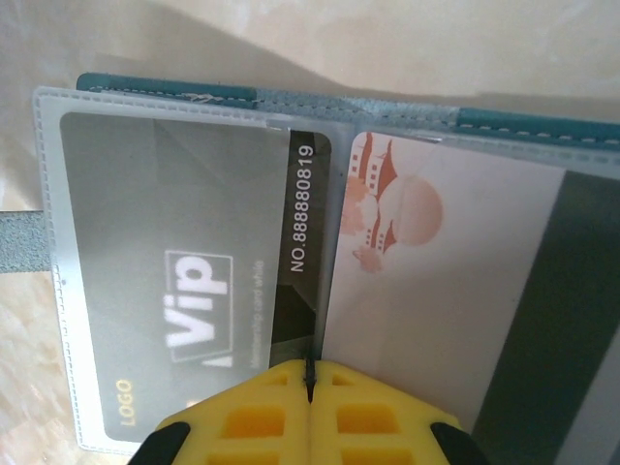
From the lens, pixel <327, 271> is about eight centimetres away.
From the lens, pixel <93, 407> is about ten centimetres away.
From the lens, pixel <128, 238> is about eight centimetres away.
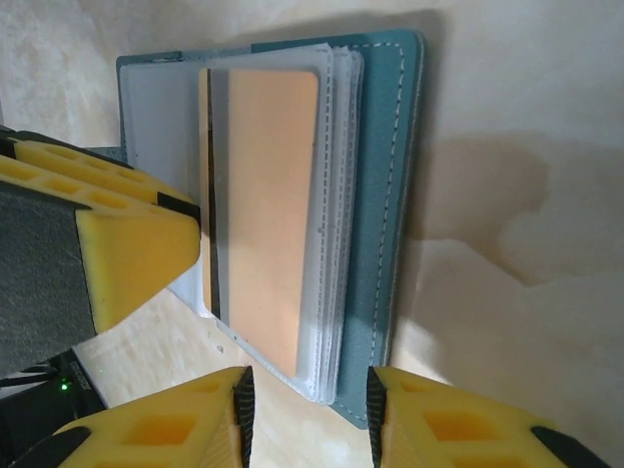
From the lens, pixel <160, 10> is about sixteen centimetres away.
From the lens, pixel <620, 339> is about seven centimetres away.
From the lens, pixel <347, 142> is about nine centimetres away.
